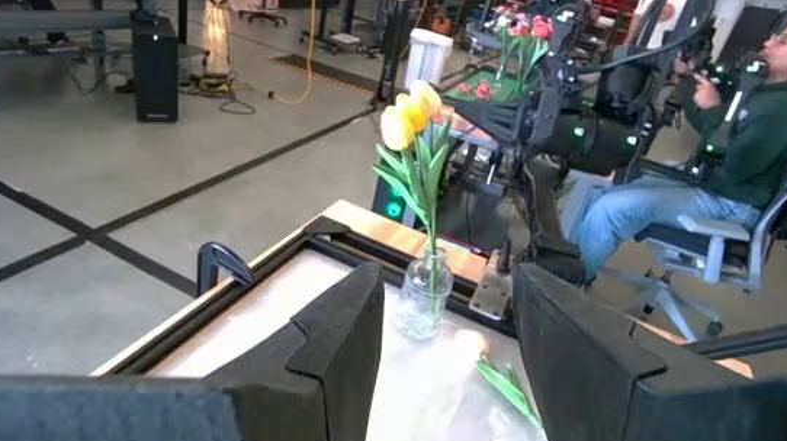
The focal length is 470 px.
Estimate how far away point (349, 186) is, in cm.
293.2
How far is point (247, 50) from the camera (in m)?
5.192
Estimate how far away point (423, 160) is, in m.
0.542
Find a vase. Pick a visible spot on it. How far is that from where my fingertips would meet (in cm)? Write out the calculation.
Where the fingertips would meet: at (454, 288), depth ≈ 11.0 cm
Vase: at (423, 301), depth ≈ 62.9 cm
Forward = object depth - fingertip depth = 62.9 - 11.0 = 51.9 cm
Right of the fingertips ≈ 0.6 cm
Down from the fingertips ≈ 10.8 cm
Total distance = sqrt(forward^2 + right^2 + down^2) = sqrt(51.9^2 + 0.6^2 + 10.8^2) = 53.0 cm
